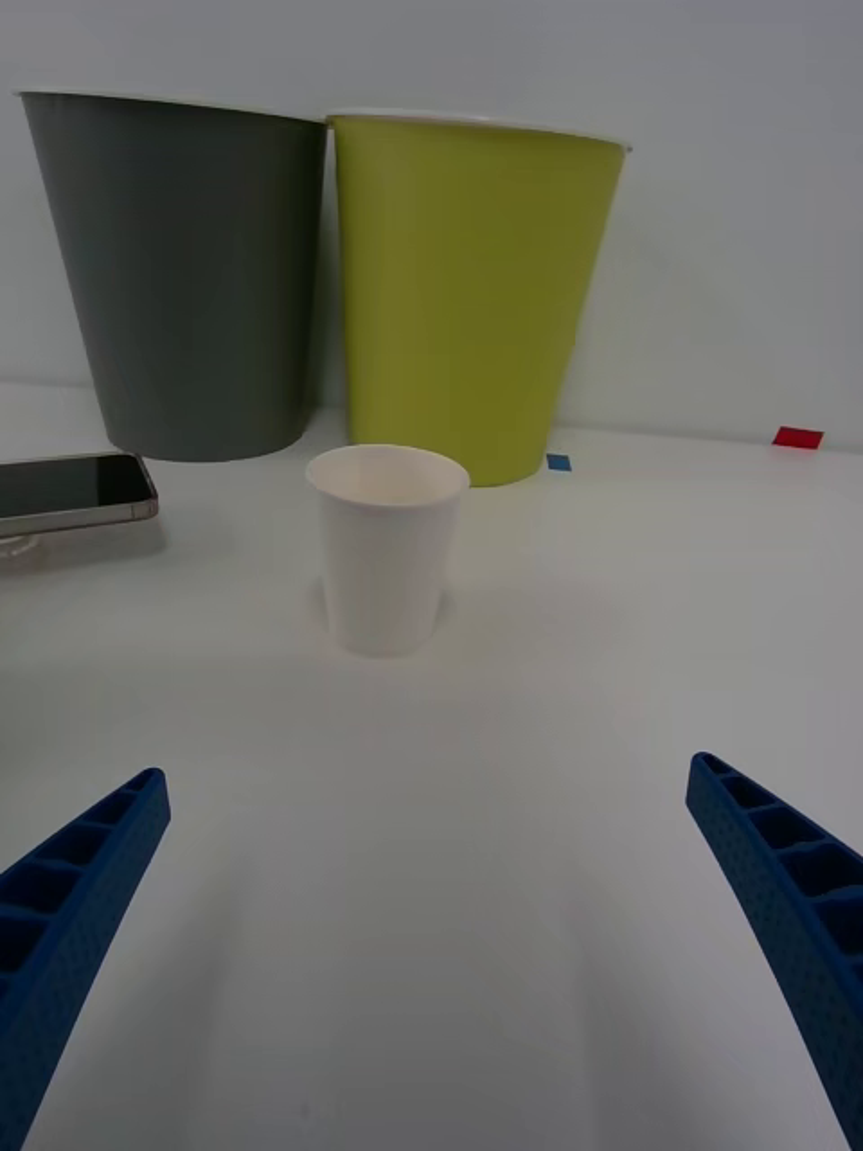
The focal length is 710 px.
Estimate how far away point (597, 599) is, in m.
0.397
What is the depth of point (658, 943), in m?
0.216
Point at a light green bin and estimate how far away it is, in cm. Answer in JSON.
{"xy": [466, 290], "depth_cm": 44.5}
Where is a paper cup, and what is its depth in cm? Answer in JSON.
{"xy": [387, 544], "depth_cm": 29.0}
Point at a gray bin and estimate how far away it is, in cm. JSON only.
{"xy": [187, 270], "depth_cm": 45.3}
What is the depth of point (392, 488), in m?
0.342
